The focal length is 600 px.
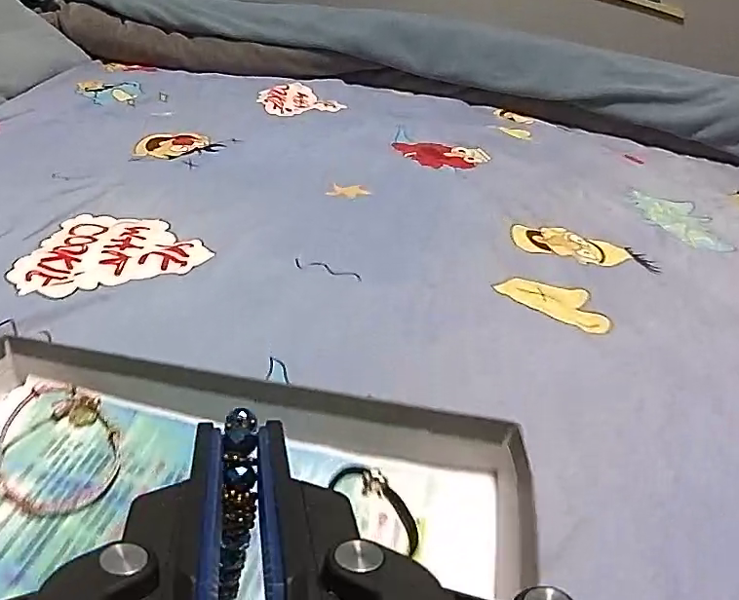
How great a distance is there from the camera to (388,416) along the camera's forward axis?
0.949 feet

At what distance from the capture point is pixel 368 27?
1109 millimetres

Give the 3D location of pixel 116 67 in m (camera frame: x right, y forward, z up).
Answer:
(-0.504, 1.096, 0.489)

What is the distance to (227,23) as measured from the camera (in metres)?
1.12

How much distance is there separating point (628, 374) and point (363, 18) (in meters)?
0.97

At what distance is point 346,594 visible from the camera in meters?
0.08

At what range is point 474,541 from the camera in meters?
0.26

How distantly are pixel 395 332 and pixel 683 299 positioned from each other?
0.965ft

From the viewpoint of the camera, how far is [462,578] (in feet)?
0.78

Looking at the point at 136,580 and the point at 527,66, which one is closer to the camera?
the point at 136,580

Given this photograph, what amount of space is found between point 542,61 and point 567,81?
0.211ft

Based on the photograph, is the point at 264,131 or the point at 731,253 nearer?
the point at 731,253

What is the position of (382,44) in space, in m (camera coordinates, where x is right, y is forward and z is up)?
(0.043, 1.106, 0.497)

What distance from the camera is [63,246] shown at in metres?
0.45

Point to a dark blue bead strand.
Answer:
(239, 507)

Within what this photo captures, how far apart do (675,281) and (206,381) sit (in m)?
0.46

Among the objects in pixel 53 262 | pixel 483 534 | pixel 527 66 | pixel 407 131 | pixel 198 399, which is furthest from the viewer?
pixel 527 66

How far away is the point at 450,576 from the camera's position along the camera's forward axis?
23.8cm
